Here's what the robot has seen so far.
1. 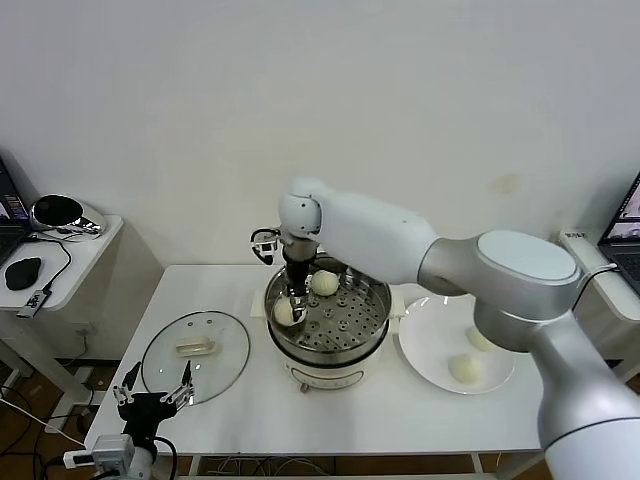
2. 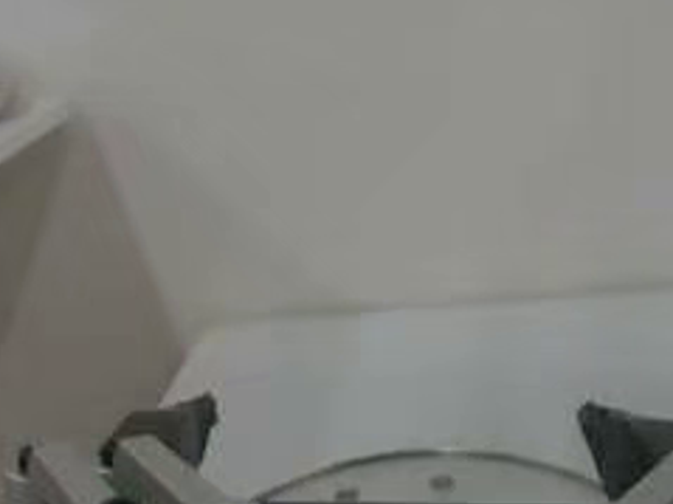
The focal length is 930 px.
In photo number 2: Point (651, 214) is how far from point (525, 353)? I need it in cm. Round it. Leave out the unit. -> 15
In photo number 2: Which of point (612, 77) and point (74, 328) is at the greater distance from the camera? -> point (74, 328)
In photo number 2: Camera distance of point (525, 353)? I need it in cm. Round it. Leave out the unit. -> 66
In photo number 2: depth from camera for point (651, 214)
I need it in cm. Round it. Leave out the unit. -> 70
